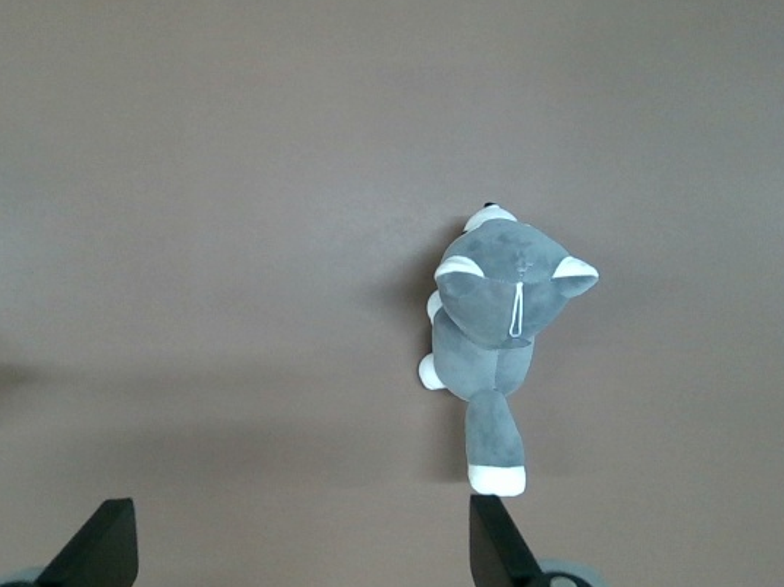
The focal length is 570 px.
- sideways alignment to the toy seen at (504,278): right by 15.1 cm
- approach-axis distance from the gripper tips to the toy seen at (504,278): 31.7 cm
